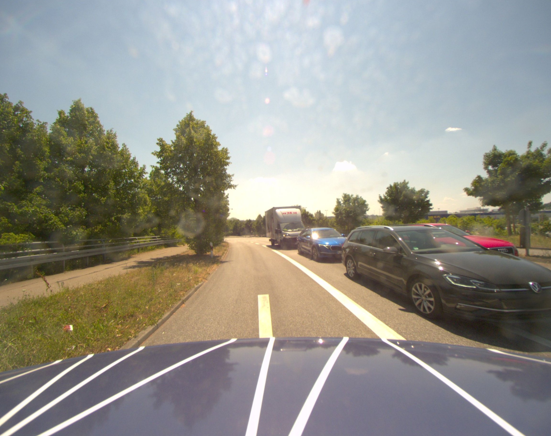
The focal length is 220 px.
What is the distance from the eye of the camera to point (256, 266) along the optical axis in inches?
382

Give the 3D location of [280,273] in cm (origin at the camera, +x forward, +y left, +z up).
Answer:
(785, -19, -204)

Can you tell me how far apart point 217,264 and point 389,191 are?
34.3 meters

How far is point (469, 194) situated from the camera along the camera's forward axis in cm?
2096

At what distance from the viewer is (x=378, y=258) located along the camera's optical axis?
15.2 feet

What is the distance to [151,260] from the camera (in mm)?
12041

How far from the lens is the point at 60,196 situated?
920cm

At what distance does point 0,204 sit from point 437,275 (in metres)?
11.9

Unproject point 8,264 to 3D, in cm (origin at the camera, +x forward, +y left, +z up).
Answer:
(637, 802, -139)

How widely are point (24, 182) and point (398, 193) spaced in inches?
1528

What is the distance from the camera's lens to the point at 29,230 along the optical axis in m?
7.80

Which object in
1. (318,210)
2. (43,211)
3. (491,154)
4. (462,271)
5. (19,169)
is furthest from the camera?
(318,210)

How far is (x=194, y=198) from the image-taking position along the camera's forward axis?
11.7m

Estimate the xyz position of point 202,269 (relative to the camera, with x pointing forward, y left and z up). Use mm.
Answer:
(8494, 2899, -2065)

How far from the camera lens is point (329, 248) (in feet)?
29.5

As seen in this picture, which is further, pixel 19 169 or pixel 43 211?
pixel 43 211

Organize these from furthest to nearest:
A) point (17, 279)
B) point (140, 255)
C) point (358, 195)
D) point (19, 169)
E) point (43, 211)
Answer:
point (358, 195), point (140, 255), point (43, 211), point (19, 169), point (17, 279)

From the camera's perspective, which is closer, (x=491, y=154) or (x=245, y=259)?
(x=245, y=259)

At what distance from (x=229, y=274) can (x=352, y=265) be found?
15.1 ft

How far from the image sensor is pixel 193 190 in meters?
11.6

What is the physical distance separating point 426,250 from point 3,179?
13.7 metres

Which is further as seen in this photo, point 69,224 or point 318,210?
point 318,210

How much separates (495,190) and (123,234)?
2900cm
